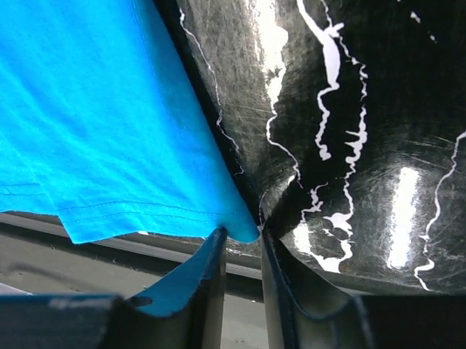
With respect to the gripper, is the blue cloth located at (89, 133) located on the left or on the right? left
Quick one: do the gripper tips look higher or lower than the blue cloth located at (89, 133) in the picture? lower
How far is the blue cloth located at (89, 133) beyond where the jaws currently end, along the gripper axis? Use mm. 24 millimetres
